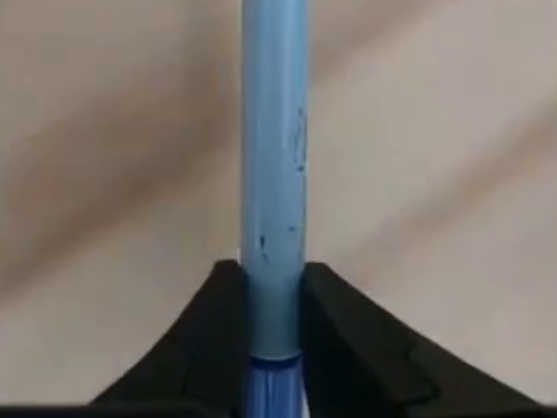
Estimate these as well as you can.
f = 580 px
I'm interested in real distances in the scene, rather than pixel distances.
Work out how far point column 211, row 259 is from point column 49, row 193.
1.5 inches
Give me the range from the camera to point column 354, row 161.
5.4 inches
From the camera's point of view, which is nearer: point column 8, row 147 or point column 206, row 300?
Point column 206, row 300
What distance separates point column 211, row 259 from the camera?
5.1 inches
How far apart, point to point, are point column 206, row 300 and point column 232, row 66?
2.2 inches
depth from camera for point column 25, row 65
4.1 inches
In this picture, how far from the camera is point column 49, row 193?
4.4 inches
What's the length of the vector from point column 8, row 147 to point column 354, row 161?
3.0 inches
